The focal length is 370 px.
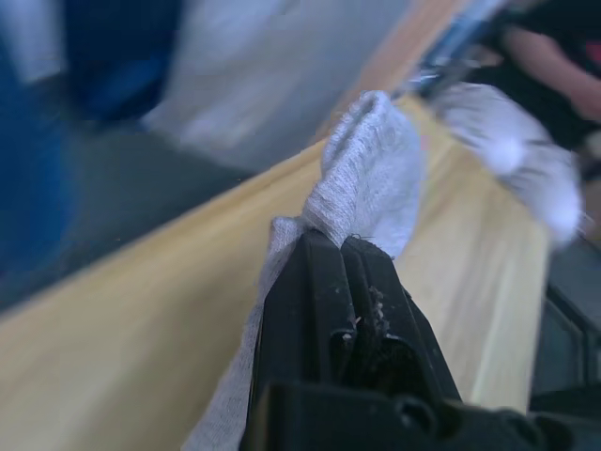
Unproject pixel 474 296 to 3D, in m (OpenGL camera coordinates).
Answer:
(0.150, -0.061, -0.318)

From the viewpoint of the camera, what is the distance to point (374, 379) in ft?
0.21

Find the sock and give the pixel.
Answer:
(371, 179)

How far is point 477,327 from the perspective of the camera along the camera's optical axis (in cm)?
29.8

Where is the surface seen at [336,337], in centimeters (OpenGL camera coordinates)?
(0.6, -1.8, -6.0)

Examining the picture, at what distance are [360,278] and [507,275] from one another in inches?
13.16

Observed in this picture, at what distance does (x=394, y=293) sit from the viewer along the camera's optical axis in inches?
2.75

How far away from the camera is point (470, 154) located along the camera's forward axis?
0.52 m

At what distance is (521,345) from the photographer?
0.30 m

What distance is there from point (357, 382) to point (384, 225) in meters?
0.07

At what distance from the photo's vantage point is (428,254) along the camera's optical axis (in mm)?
334

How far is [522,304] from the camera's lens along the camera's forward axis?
1.080ft

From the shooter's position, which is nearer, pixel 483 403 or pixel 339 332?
pixel 339 332

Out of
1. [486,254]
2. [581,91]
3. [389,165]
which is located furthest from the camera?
[581,91]

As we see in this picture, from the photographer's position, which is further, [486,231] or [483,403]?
[486,231]

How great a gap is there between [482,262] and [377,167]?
0.932 feet

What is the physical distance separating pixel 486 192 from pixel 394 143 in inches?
14.88

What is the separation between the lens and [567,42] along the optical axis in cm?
86.8
